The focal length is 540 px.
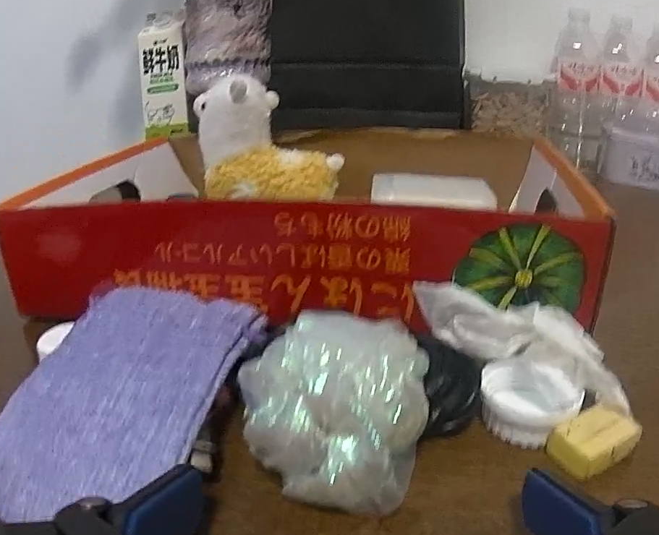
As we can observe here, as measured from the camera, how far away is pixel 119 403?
185 mm

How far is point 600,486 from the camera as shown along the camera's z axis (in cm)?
16.0

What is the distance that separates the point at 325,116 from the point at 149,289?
49.8 centimetres

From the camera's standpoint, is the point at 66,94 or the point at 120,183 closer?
the point at 120,183

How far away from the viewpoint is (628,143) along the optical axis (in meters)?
0.58

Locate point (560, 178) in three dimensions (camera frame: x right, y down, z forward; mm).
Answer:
(142, -59, 311)

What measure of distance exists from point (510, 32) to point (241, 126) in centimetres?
49.6

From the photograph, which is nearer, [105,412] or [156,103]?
[105,412]

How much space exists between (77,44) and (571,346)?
1.03 meters

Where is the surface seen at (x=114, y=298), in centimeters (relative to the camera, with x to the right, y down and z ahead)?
(-10.9, 1.3, 25.8)

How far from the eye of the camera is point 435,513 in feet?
0.52

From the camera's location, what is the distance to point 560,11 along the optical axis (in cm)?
66.1

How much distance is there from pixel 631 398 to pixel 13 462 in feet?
0.83

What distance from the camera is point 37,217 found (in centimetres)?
26.5

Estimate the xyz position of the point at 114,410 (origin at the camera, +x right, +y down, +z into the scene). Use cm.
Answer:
(-7.9, 5.0, 18.1)

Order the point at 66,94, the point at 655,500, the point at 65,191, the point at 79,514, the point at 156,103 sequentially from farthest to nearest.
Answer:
the point at 66,94 > the point at 156,103 > the point at 65,191 > the point at 655,500 > the point at 79,514

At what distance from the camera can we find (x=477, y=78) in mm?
634

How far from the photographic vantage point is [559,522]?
4.08 inches

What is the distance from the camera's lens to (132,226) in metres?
0.25

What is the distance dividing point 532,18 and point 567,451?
27.34 inches

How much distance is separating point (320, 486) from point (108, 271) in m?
0.17

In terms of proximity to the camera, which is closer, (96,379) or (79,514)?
(79,514)

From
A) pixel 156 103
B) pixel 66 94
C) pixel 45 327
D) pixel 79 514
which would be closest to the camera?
pixel 79 514
